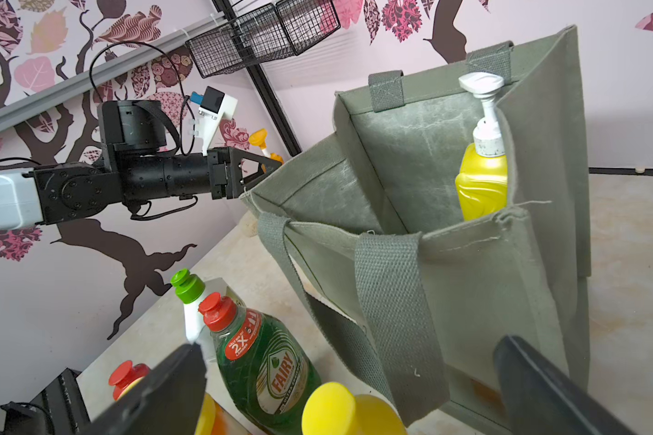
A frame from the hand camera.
The yellow pump bottle at <482, 179> closer than 40 centimetres to the fingertips? Return a boolean.

true

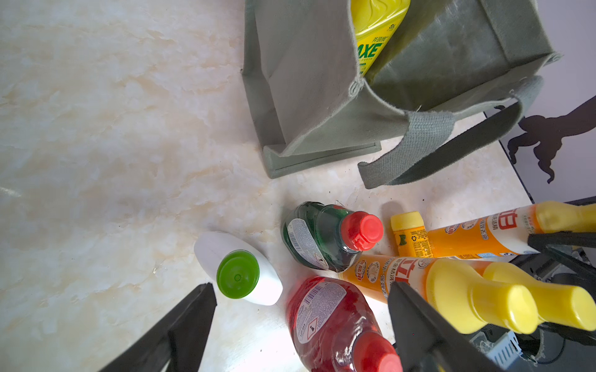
The bottle at <327, 234> closer than 20 centimetres to the fingertips? Return a boolean.

true

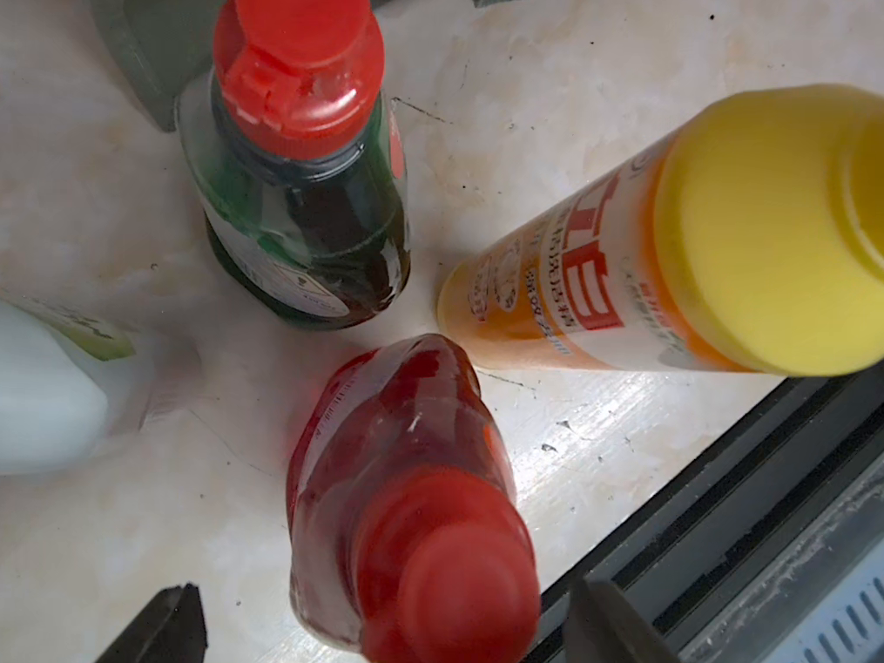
The yellow pump bottle at <783, 237> closer than 20 centimetres to the fingertips? Return a boolean.

true

